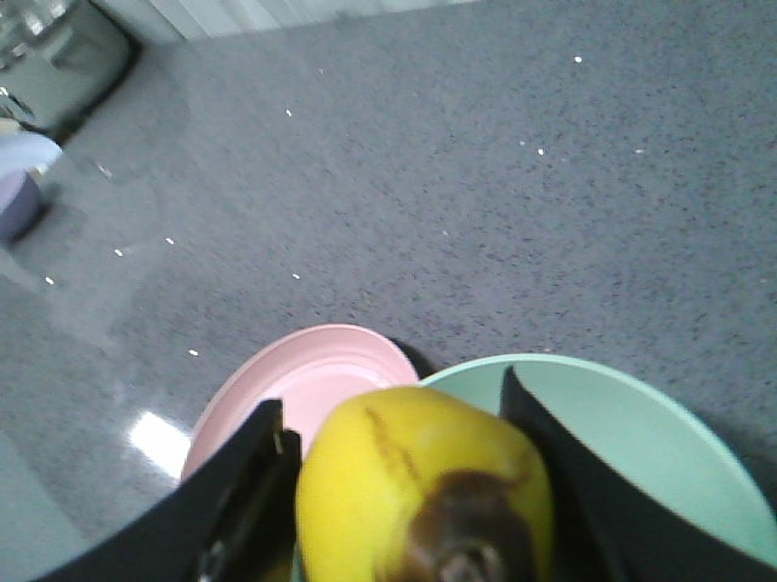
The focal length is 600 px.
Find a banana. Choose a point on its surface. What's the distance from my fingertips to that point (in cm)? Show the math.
Where the fingertips would meet: pixel (400, 440), depth ≈ 11.7 cm
Banana: pixel (421, 488), depth ≈ 7.5 cm
Forward = object depth - fingertip depth = 7.5 - 11.7 = -4.2 cm
Right of the fingertips ≈ 0.2 cm
Down from the fingertips ≈ -0.5 cm
Total distance = sqrt(forward^2 + right^2 + down^2) = sqrt((-4.2)^2 + 0.2^2 + (-0.5)^2) = 4.2 cm
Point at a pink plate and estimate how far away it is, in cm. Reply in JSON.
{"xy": [317, 366], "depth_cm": 44.8}
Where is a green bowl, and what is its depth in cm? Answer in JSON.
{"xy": [629, 423], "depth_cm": 25.7}
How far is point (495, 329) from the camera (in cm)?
40.1
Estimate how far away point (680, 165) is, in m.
0.404
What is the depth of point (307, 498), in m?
0.081
